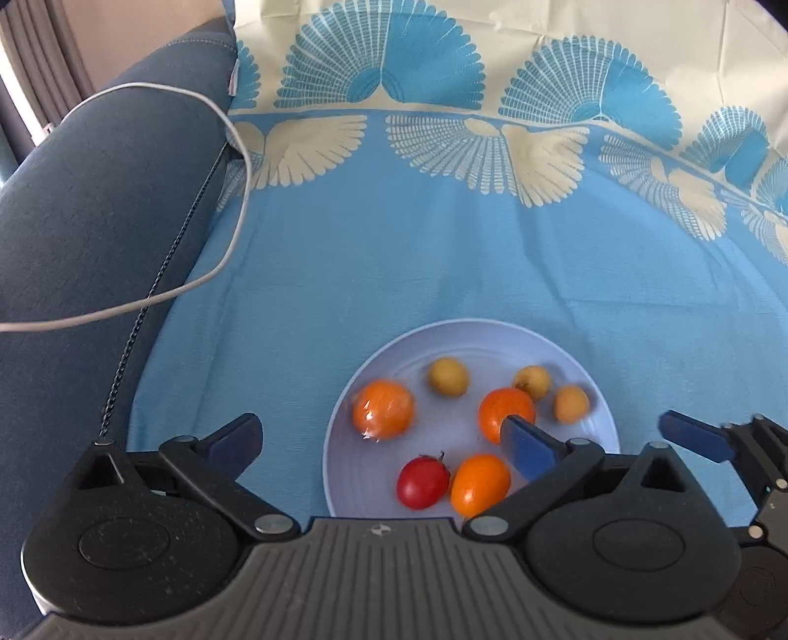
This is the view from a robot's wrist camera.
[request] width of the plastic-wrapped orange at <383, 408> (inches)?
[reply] approximately 1.5 inches
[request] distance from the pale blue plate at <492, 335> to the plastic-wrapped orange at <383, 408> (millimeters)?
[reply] approximately 94 millimeters
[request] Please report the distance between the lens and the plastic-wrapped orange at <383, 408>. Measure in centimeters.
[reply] approximately 21.3 centimeters
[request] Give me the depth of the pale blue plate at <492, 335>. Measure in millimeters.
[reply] approximately 248 millimeters
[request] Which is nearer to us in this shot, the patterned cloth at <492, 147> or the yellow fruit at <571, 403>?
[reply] the yellow fruit
